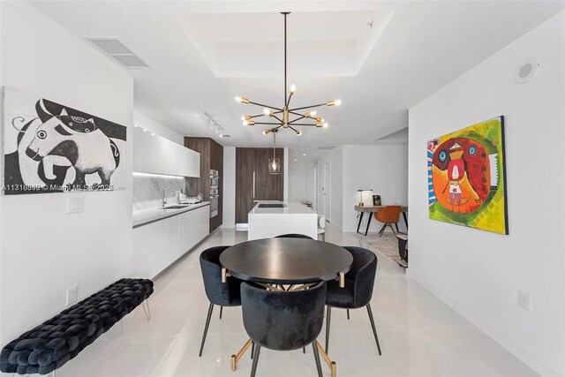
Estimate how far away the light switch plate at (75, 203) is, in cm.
193.8
